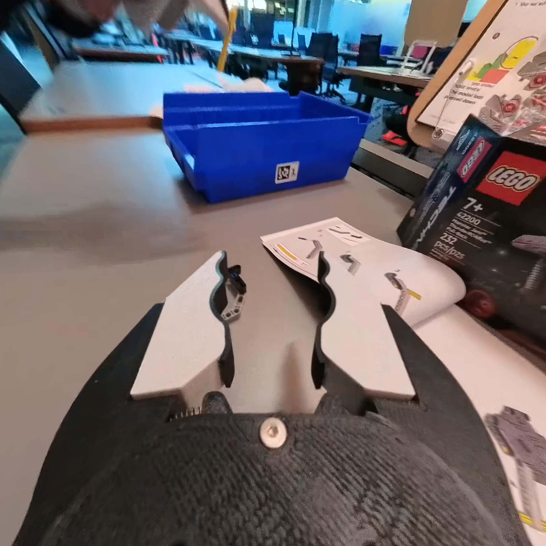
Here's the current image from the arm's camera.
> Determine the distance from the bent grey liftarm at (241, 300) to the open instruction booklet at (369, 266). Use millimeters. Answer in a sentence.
The vector from the bent grey liftarm at (241, 300) to the open instruction booklet at (369, 266) has a length of 128 mm.
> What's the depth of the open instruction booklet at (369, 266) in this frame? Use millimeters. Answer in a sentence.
Along the camera's viewing axis, the open instruction booklet at (369, 266) is 222 mm out.
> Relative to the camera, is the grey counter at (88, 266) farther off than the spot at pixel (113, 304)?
Yes
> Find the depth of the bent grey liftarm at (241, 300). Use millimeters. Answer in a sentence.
Along the camera's viewing axis, the bent grey liftarm at (241, 300) is 219 mm out.
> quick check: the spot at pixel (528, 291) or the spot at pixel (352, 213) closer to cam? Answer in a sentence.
The spot at pixel (528, 291) and the spot at pixel (352, 213) differ in depth, and the closer of them is the spot at pixel (528, 291).
